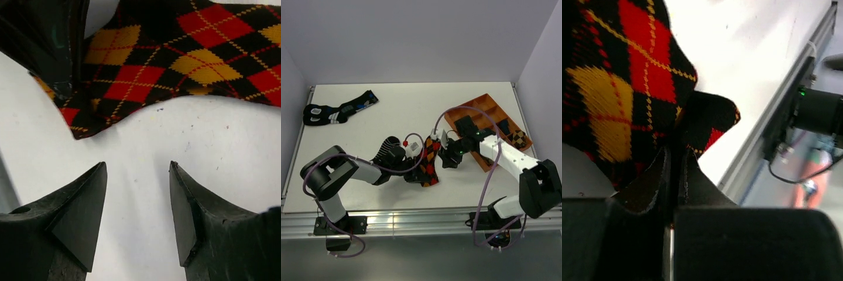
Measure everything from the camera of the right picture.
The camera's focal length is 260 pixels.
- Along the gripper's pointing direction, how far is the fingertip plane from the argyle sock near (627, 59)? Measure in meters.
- 0.010 meters
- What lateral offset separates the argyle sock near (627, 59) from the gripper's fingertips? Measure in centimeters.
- left 2.1 centimeters
